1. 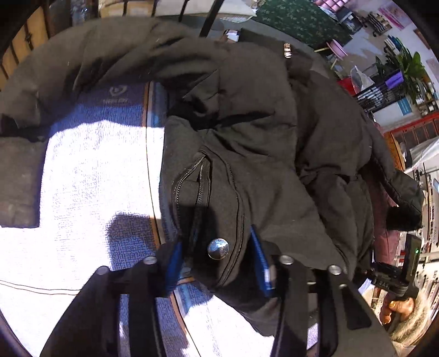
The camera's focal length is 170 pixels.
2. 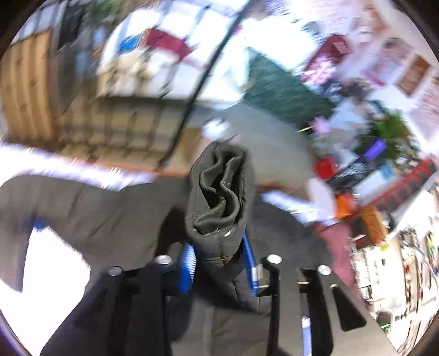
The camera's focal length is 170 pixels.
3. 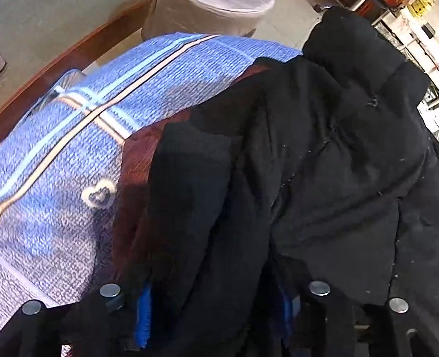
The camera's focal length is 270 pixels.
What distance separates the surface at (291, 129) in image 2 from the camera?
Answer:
Its depth is about 2.434 m.
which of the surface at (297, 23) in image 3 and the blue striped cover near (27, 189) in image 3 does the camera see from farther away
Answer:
It would be the surface at (297, 23) in image 3.
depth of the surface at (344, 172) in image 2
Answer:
Somewhere near 1.572 m.
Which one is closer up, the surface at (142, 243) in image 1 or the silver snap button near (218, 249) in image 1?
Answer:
Pretty sure it's the silver snap button near (218, 249) in image 1.
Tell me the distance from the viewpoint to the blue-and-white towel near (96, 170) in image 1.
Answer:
I'd say 0.148 m.
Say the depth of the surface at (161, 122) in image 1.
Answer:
The surface at (161, 122) in image 1 sits about 0.186 m away.
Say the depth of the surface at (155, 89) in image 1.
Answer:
Depth: 0.192 m.
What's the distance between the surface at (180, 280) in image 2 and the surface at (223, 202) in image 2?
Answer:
approx 0.050 m
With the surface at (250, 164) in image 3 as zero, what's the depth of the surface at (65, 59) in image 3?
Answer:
The surface at (65, 59) in image 3 is farther by 0.627 m.
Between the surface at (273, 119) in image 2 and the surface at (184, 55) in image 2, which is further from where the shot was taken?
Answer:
I'd go with the surface at (273, 119) in image 2.
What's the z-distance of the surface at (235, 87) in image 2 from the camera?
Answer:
Around 1.288 m.
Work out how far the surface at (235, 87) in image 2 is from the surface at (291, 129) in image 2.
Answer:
Around 1.544 m, point to point.
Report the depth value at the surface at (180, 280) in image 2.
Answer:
Depth: 0.062 m.
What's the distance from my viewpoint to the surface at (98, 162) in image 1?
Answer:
Close to 0.150 m.
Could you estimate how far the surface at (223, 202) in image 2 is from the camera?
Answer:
Roughly 0.097 m from the viewpoint.
